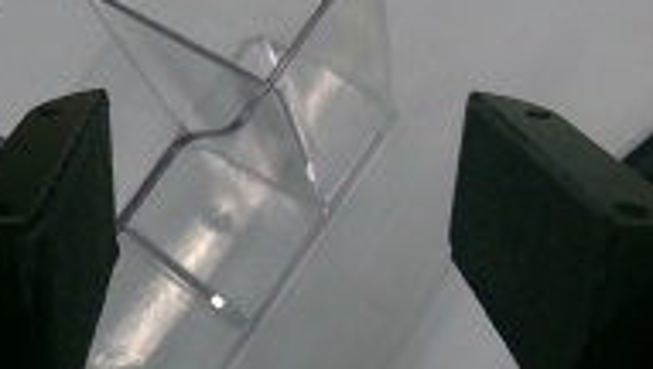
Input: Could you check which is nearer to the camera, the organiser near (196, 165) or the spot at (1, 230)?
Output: The spot at (1, 230)
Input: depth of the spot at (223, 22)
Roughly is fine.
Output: Around 24 cm
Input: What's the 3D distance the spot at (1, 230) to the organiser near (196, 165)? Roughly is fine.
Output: Around 7 cm
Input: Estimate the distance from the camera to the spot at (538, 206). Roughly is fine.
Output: Around 9 cm
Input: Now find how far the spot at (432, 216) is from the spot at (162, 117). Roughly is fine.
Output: Around 9 cm
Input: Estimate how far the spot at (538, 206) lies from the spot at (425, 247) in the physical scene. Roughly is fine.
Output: Around 13 cm
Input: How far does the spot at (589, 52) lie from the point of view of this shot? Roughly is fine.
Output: Around 24 cm
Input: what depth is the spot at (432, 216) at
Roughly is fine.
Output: Around 22 cm
